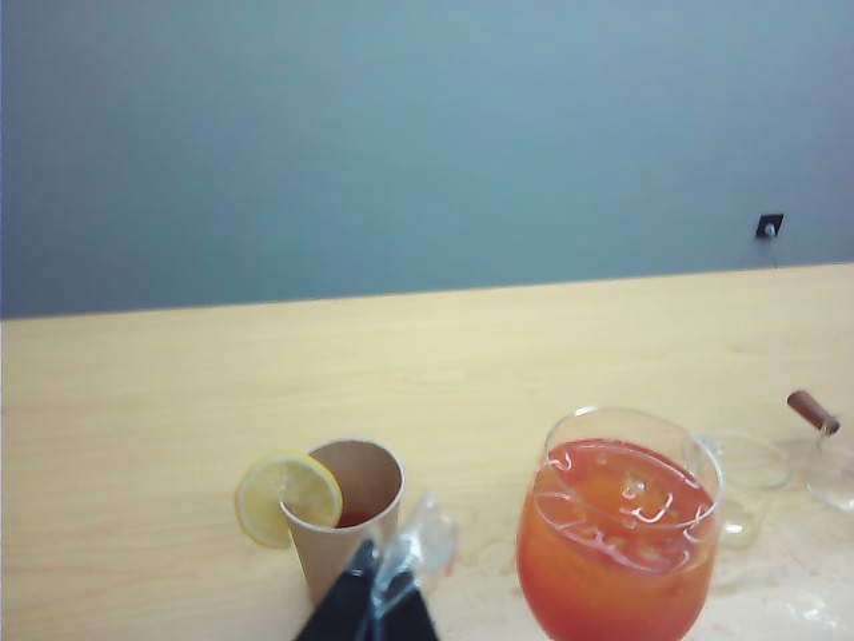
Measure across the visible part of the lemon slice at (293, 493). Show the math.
Real span ≈ 5.7 cm
Edges: (238, 518), (333, 476)
Apparent span = √((333 − 238)² + (518 − 476)²) = 104 px
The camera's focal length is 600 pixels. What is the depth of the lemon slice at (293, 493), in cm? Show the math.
Depth = focal length × real span ÷ apparent span = 600 × 5.7 ÷ 104 = 32.9 cm
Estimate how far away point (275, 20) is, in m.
1.567
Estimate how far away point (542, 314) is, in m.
0.740
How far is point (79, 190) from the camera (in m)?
1.718
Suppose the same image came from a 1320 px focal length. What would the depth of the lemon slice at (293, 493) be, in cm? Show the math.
Depth = focal length × real span ÷ apparent span = 1320 × 5.7 ÷ 104 = 72.3 cm
